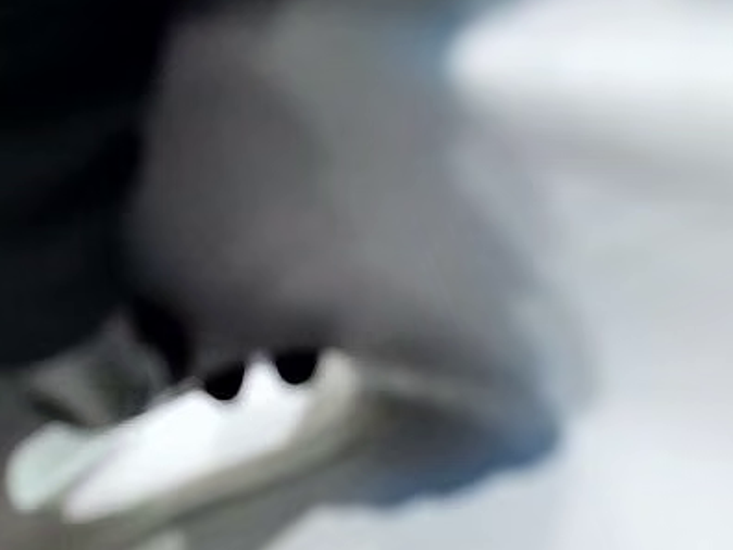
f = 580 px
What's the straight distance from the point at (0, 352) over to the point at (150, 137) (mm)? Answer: It comes to 33mm.
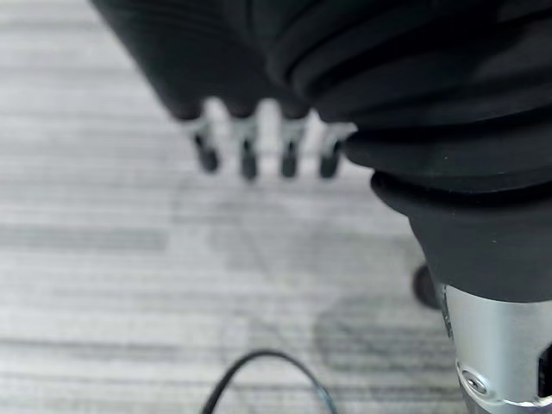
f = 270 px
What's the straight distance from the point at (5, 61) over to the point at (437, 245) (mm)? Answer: It comes to 704mm.
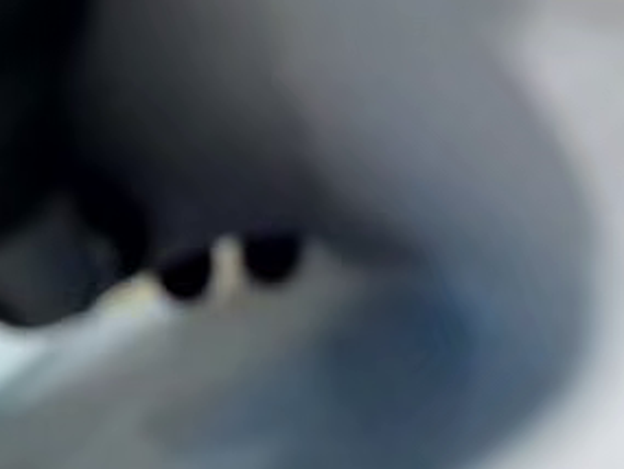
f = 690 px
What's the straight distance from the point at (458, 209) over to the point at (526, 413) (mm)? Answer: It comes to 25mm.
